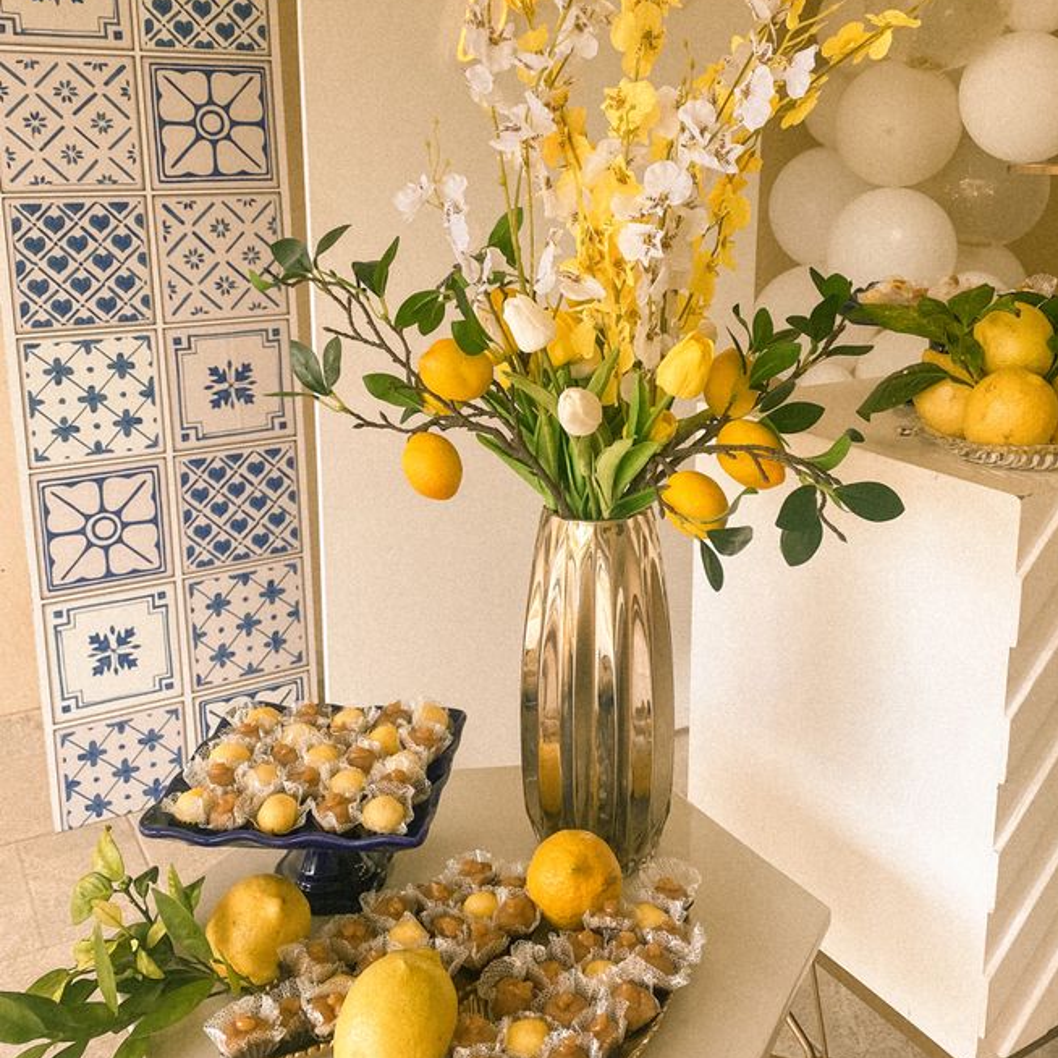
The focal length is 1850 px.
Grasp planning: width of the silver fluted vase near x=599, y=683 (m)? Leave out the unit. 0.124
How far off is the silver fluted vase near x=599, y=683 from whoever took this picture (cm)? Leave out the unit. 149.9
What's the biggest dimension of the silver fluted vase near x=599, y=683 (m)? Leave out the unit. 0.281
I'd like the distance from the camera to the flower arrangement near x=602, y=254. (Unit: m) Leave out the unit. 1.404
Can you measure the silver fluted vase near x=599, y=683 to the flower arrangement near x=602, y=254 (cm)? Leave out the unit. 35.3
